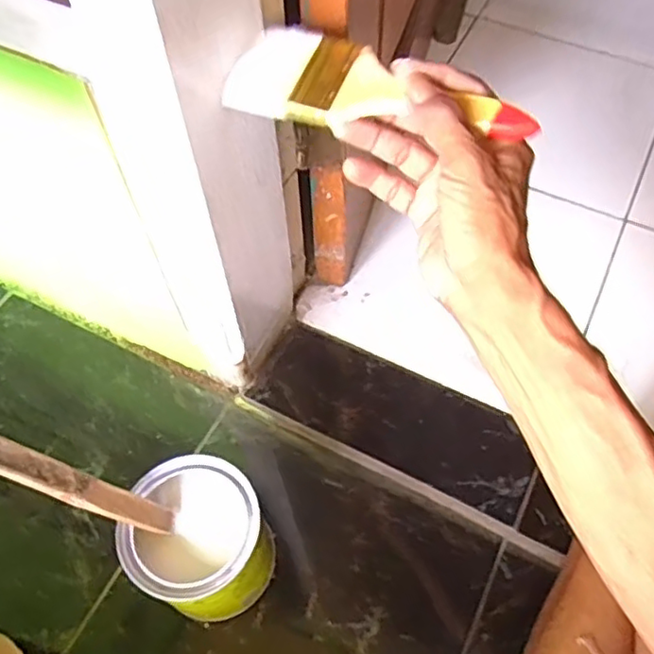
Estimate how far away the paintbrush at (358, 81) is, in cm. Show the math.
Edges: (229, 73), (539, 123)
True size across the view: about 18.3 cm
Apparent size = sqrt((539 - 229)^2 + (123 - 73)^2) = 314 px
Focal length: about 630 px
Distance from the camera = focal length * true size / apparent size = 630 * 18.3 / 314 = 36.7 cm
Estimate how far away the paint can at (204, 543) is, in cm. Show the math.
Edges: (200, 454), (200, 622)
True size across the view: about 13.9 cm
Apparent size = 622 - 454 = 168 px
Distance from the camera = focal length * true size / apparent size = 630 * 13.9 / 168 = 52.1 cm
